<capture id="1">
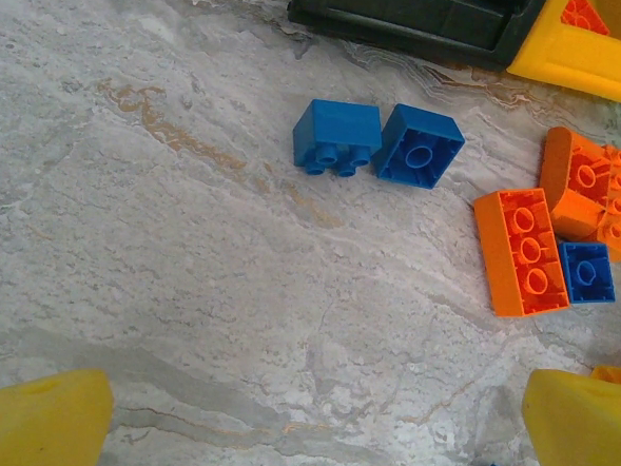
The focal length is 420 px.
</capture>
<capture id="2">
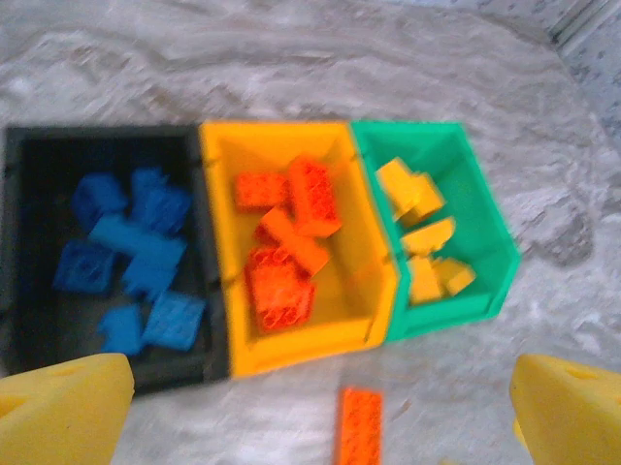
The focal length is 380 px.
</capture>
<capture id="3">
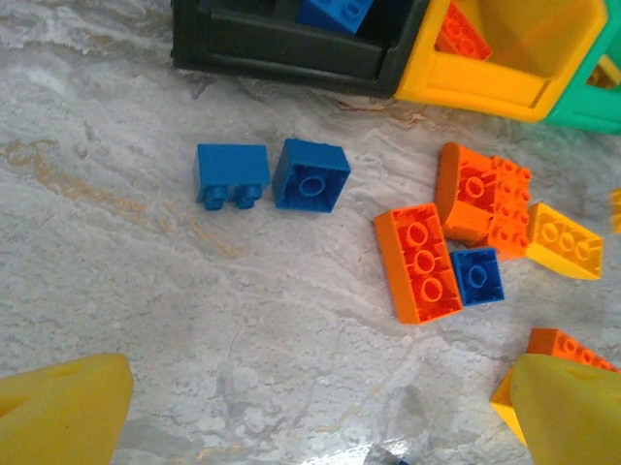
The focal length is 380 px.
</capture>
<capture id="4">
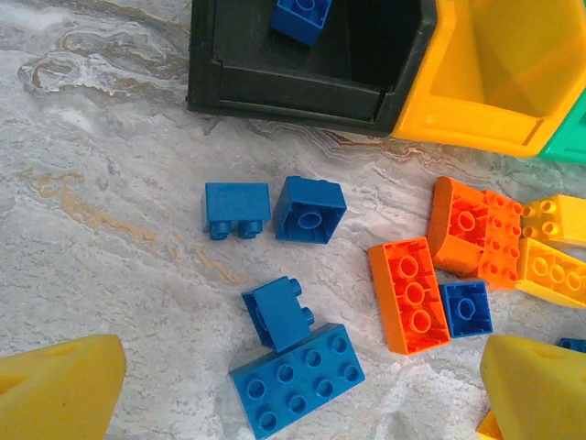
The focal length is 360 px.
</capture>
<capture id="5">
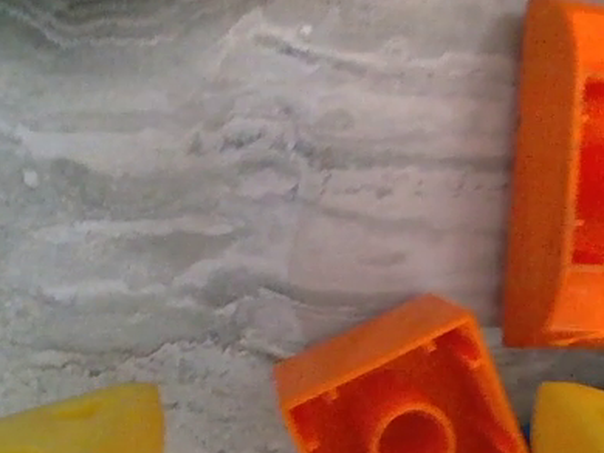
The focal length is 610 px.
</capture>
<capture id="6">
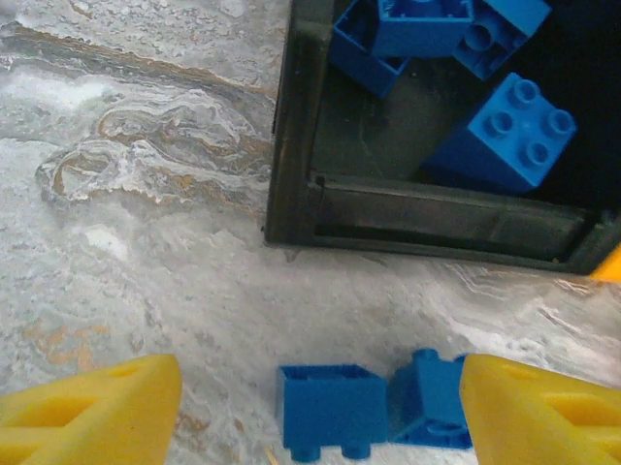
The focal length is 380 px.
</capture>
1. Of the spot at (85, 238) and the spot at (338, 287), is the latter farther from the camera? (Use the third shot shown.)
Yep.
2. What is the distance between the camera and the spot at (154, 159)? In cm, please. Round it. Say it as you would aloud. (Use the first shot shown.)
Eighteen centimetres.
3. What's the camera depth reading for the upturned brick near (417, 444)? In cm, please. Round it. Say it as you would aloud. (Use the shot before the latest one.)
Ten centimetres.
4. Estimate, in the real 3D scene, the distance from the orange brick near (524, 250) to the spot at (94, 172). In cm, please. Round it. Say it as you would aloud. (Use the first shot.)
Twenty-one centimetres.
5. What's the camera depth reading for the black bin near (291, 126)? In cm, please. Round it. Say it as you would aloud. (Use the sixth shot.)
Ten centimetres.
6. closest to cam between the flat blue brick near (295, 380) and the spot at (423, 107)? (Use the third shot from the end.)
The flat blue brick near (295, 380).
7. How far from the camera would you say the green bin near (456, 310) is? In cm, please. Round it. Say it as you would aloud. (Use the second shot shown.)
Thirty-three centimetres.
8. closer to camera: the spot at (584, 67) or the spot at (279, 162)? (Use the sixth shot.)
The spot at (279, 162).
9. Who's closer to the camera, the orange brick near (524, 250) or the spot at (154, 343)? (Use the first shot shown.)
The spot at (154, 343).
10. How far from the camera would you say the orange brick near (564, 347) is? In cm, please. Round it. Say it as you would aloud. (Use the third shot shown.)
Twenty-four centimetres.
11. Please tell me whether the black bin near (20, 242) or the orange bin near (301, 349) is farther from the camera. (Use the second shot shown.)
The orange bin.
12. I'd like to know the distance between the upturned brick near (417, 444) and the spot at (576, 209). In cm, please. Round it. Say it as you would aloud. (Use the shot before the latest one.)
Four centimetres.
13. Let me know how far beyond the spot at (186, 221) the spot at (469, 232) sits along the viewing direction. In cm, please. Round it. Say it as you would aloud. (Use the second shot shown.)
Six centimetres.
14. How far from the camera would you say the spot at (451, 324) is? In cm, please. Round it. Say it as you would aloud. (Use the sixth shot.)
Sixteen centimetres.
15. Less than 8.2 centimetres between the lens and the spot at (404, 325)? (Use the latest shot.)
Nope.
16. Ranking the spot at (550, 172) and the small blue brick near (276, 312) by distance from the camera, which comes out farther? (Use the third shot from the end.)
The spot at (550, 172).
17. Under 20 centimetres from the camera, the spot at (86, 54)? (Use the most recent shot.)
Yep.
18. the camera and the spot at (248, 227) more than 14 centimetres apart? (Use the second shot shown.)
Yep.
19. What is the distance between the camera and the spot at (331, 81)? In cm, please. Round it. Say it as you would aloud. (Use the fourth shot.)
Twenty centimetres.
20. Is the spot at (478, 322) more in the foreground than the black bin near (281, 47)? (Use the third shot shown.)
Nope.
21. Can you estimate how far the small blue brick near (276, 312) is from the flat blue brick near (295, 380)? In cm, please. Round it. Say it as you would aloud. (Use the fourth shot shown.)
Four centimetres.
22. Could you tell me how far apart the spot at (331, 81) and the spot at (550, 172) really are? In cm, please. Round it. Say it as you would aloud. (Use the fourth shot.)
Twenty-three centimetres.
